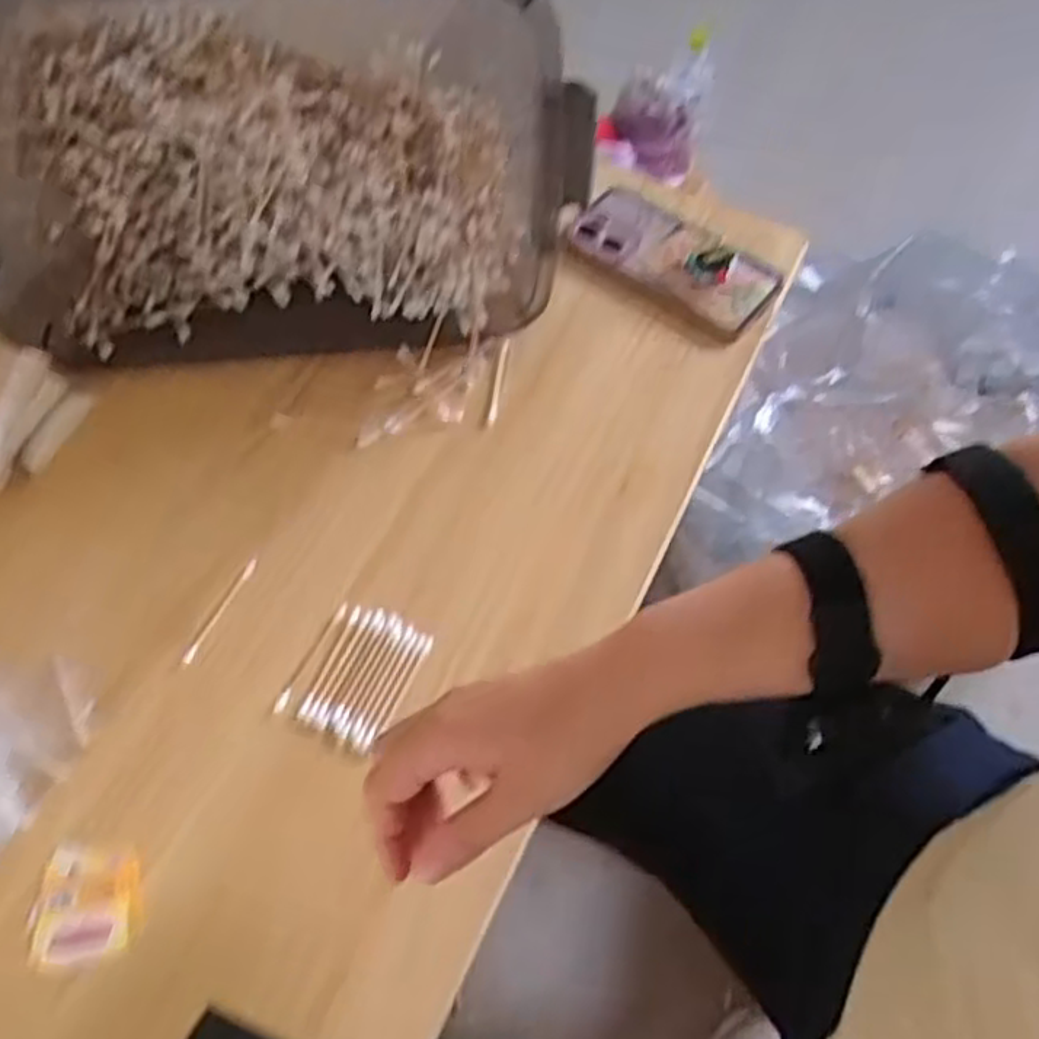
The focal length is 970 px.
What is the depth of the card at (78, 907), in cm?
49.0
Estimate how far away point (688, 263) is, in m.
0.742
